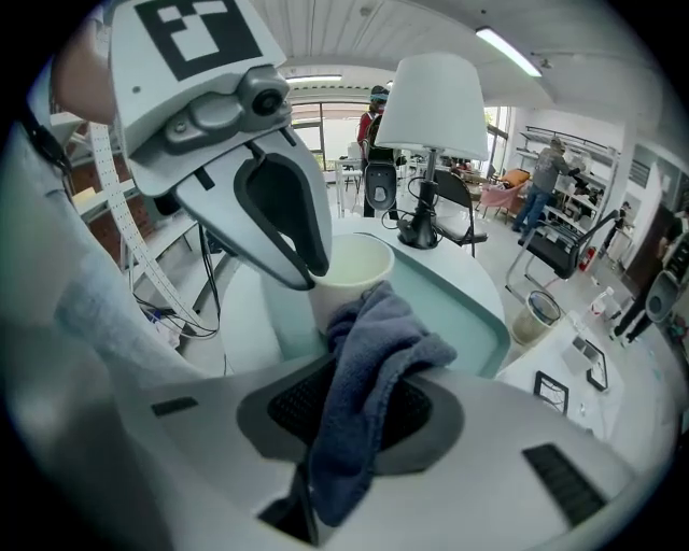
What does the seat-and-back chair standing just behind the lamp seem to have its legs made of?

Its legs seem to be made of metal.

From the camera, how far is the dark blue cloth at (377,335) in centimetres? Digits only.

8.6

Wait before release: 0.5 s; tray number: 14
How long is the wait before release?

0.5 s

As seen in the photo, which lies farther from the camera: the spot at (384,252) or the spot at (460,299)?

spot at (460,299)

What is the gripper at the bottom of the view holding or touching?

It is touching a dark blue cloth.

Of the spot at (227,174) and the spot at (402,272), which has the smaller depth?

spot at (227,174)

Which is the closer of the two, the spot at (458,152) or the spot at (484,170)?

spot at (458,152)

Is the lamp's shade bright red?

No, the lampshade is white.

